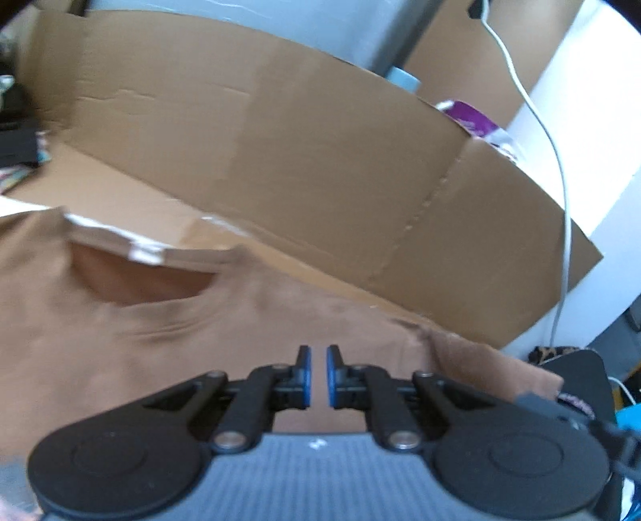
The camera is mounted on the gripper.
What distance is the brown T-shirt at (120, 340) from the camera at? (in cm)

roughly 16.0 centimeters

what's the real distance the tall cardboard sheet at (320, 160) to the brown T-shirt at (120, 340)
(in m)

roughly 0.220 meters

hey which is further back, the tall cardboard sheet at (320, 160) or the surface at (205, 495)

the tall cardboard sheet at (320, 160)

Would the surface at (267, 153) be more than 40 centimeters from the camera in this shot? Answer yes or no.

no

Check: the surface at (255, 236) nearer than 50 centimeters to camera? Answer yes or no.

yes

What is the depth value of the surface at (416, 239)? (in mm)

roughly 281 millimeters

